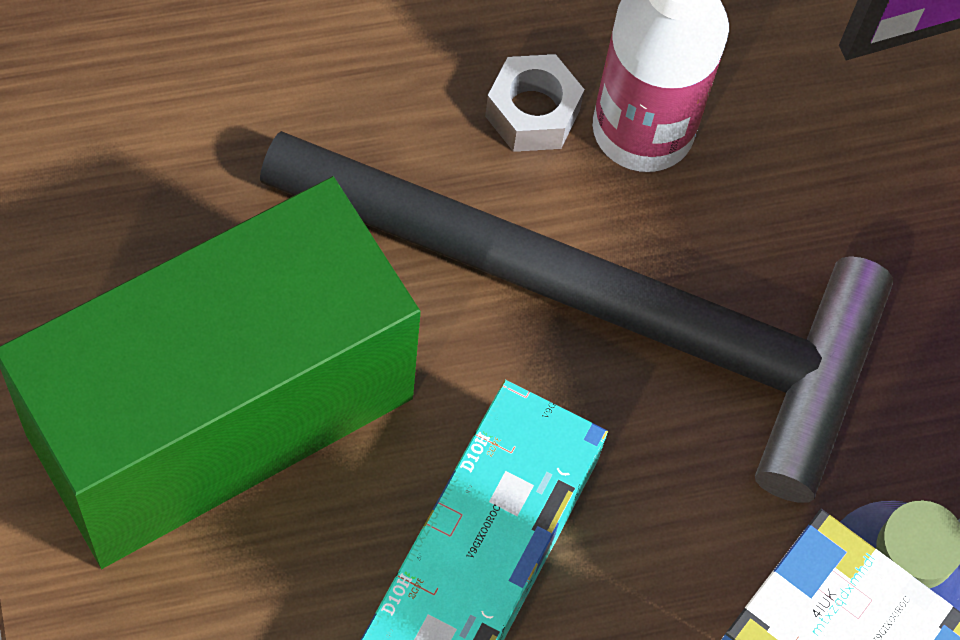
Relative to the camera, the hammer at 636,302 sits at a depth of 940 millimeters.
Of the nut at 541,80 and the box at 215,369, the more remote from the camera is the nut.
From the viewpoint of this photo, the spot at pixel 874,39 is 923 millimeters away.
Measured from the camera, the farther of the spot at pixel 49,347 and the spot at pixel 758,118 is the spot at pixel 758,118.
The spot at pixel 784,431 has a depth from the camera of 922 millimeters.
